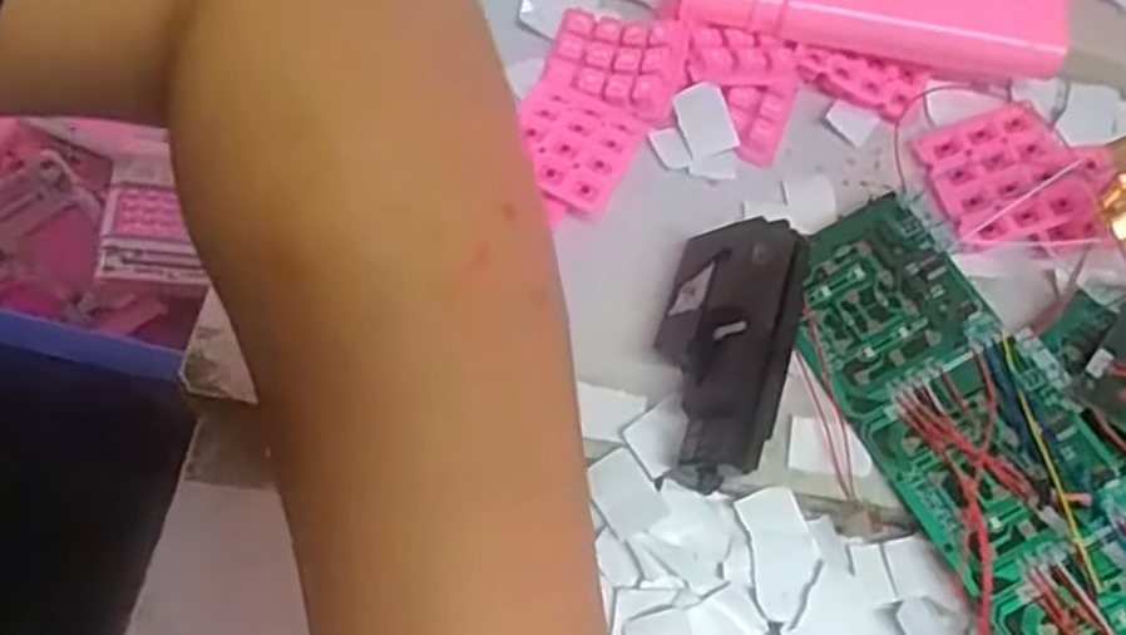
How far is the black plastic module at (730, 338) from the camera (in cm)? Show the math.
Endpoints: (756, 217), (691, 488)
Real size: about 9.9 cm
Size in the image = sqrt((756 - 691)^2 + (488 - 217)^2) = 279 px
Focal length: about 970 px
Depth = focal length * real size / size in the image = 970 * 9.9 / 279 = 34.4 cm
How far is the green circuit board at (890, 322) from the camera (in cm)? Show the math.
Endpoints: (834, 222), (929, 376)
Real size: about 6.9 cm
Size in the image = sqrt((929 - 834)^2 + (376 - 222)^2) = 181 px
Depth = focal length * real size / size in the image = 970 * 6.9 / 181 = 37.0 cm
